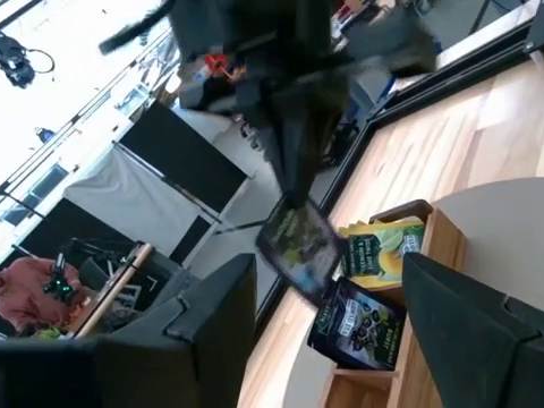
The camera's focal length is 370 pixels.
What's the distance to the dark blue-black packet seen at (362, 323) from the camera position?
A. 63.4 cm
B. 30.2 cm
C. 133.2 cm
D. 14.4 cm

B

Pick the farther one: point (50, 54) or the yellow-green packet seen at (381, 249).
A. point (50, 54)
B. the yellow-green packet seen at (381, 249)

A

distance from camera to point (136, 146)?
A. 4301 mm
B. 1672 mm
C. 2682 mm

A

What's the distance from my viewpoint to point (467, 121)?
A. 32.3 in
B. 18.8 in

B

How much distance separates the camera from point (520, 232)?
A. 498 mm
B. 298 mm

B

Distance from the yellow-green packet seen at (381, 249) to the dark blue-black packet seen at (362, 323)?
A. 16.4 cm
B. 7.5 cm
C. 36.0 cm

B

